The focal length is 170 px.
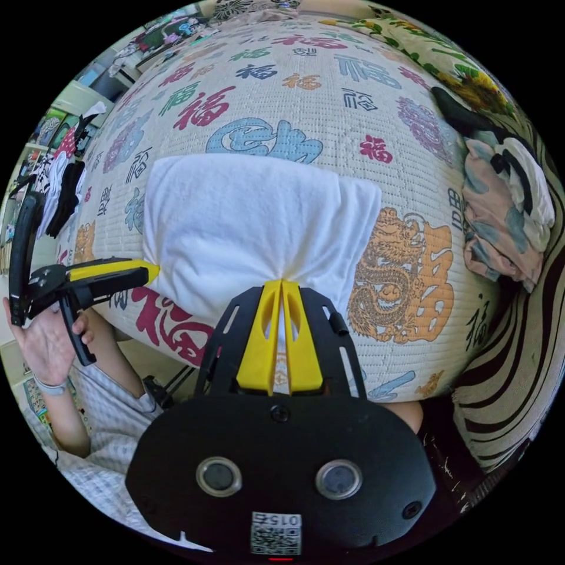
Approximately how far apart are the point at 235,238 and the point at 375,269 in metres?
0.162

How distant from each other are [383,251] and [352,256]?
0.060 m

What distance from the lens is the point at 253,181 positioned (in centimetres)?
13.0

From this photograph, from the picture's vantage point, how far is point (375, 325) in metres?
0.189

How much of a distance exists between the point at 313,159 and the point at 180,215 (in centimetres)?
17.2

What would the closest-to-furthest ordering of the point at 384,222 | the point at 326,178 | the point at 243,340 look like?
the point at 243,340
the point at 326,178
the point at 384,222

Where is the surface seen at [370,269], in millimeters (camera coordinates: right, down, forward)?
(103, -23, 181)

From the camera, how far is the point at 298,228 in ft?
0.465

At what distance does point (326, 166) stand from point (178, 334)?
0.313 meters

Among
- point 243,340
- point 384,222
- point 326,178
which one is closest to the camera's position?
point 243,340

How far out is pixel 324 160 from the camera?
0.171m

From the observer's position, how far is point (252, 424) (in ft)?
0.135

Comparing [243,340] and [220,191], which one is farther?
[220,191]

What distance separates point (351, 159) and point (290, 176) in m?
0.115

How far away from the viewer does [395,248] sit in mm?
175

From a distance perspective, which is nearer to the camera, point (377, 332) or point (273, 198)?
point (273, 198)

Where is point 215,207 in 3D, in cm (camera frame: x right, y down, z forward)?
(-6.6, -7.7, 14.1)

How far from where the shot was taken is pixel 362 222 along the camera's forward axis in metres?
0.135

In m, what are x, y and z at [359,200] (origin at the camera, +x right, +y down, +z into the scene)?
(0.068, -0.078, 0.128)

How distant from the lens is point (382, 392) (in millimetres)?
196

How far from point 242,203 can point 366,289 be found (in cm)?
16.6

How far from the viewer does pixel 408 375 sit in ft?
0.623

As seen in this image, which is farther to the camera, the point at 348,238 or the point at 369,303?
the point at 369,303
